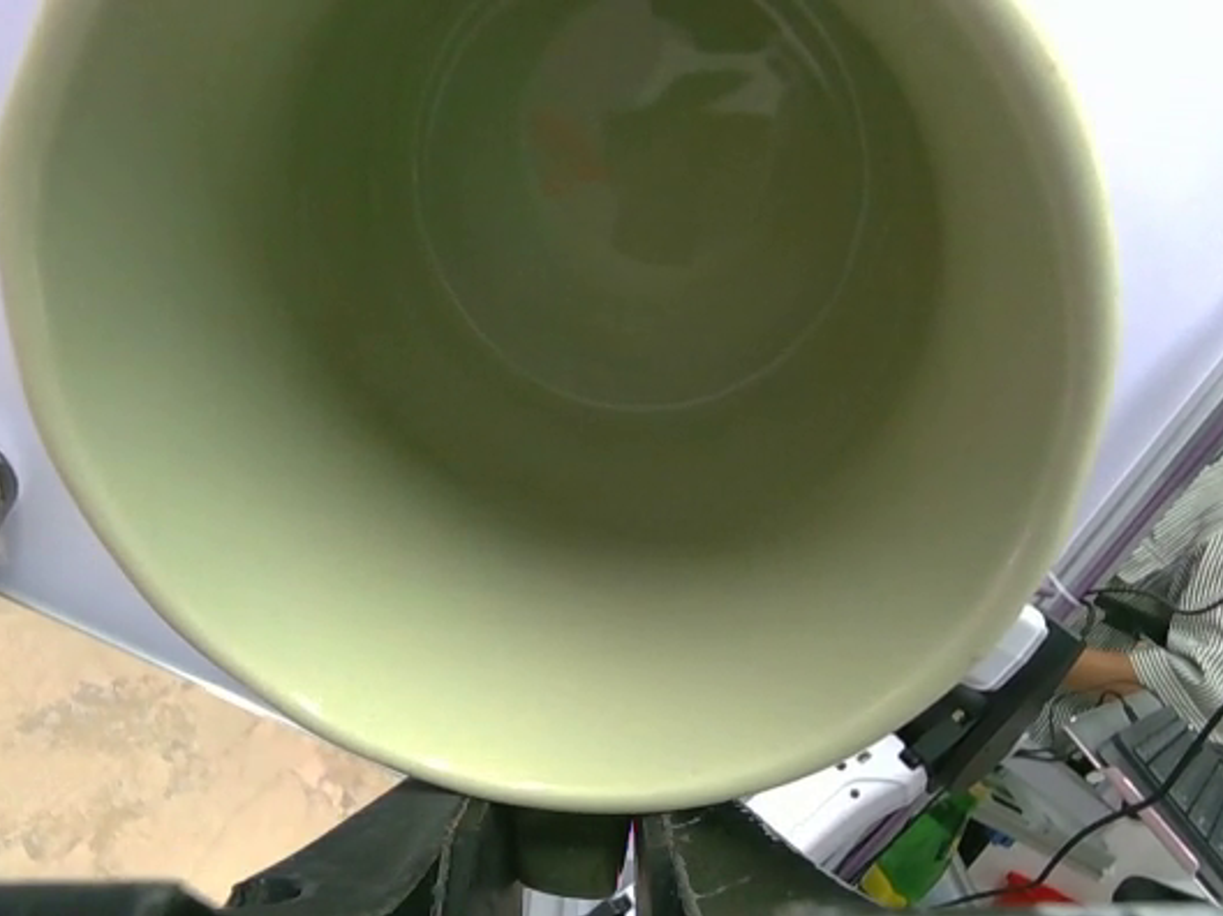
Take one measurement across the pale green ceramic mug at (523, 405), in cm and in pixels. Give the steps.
Physical size ≈ 9.5 cm
Endpoints: (33, 405), (1103, 405)
Size in the image = 1103 - 33 = 1070 px
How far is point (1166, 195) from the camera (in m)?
0.627
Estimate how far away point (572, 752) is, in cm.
9.5
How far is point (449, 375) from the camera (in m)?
0.139
